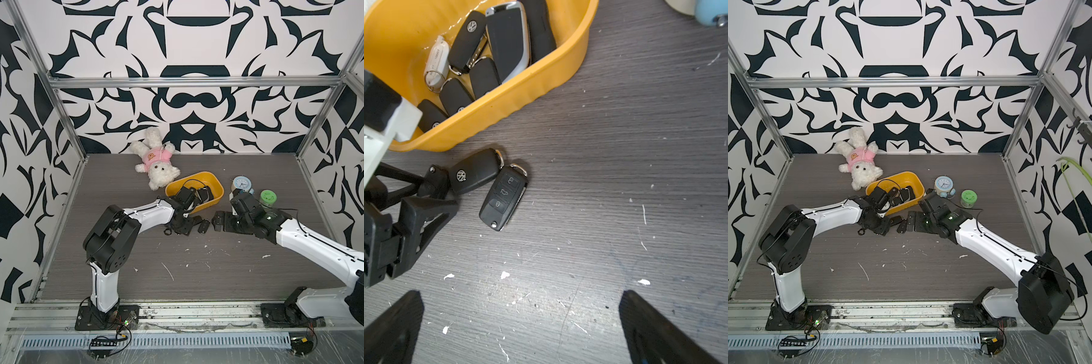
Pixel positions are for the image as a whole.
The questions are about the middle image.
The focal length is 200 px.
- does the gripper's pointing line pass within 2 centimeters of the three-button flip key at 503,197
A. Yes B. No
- B
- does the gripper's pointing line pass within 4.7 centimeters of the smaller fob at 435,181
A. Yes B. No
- B
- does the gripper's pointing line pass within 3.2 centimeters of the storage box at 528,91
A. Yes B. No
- B
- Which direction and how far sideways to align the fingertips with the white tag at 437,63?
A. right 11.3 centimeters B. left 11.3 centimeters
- B
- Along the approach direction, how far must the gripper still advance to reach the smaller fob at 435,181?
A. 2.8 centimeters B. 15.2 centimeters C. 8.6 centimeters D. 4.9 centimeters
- B
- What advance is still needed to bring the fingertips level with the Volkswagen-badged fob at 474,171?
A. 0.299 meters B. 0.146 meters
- B
